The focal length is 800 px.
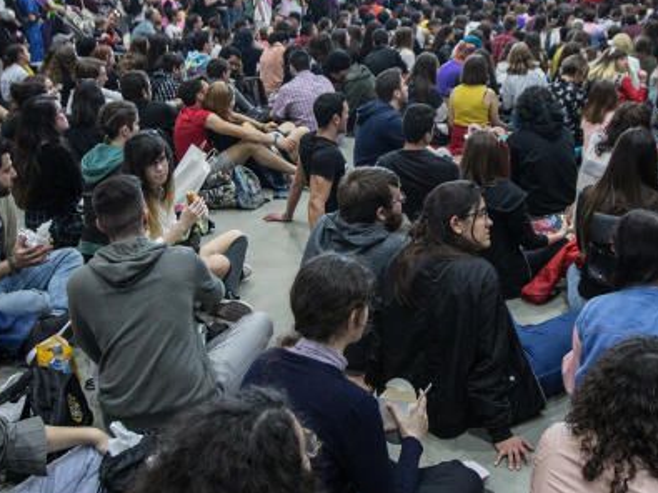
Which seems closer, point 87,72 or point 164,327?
point 164,327

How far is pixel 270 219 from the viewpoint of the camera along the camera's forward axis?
233 inches

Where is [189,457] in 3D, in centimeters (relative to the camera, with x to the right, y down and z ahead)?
(-21, 32, 128)

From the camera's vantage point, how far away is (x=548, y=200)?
479 centimetres

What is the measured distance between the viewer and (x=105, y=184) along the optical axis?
2963mm

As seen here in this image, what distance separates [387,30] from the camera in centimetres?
949

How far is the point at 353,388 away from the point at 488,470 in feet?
3.86

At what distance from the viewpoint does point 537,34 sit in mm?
8738

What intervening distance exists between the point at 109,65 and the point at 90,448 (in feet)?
18.2

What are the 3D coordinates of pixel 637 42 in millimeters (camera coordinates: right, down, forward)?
(2998, -1981, 7416)

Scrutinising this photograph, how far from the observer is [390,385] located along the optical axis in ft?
11.6

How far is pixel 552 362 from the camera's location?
3310 millimetres

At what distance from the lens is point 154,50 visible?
761 centimetres

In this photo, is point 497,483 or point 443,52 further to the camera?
point 443,52

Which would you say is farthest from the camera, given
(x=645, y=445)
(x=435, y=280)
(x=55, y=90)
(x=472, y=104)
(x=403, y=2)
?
(x=403, y=2)

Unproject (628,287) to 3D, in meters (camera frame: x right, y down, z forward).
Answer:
(0.95, 0.13, 2.44)

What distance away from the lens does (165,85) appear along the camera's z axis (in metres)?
7.03

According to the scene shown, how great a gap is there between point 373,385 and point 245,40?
25.6 ft

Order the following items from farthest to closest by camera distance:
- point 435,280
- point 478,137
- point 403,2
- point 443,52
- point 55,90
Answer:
point 403,2, point 443,52, point 55,90, point 478,137, point 435,280

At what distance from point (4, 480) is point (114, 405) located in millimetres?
389

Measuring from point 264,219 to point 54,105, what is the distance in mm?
1867

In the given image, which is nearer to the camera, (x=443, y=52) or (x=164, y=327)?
(x=164, y=327)

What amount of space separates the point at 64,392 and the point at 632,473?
2088 mm
